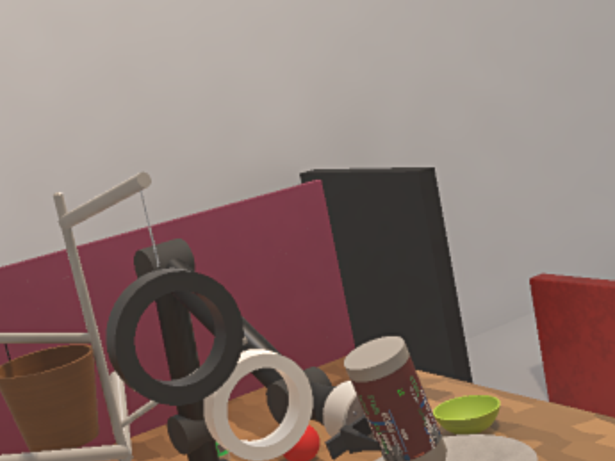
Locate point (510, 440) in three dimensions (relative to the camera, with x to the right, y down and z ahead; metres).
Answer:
(0.282, 0.293, 1.495)

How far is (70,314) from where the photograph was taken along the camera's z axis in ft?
6.019

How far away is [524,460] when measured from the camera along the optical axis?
1424mm

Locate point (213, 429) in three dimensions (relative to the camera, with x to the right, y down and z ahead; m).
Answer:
(-0.088, 0.187, 1.010)

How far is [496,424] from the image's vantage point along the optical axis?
1.605m

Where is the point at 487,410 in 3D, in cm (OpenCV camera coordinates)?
(27.1, 27.2, 162.4)

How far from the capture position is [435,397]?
5.829 ft

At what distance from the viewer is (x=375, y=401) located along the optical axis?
1114 mm

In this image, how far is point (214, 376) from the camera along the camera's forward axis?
87.2 cm

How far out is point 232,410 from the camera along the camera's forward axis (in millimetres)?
1932

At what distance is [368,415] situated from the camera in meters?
1.133

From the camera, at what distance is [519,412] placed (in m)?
1.636
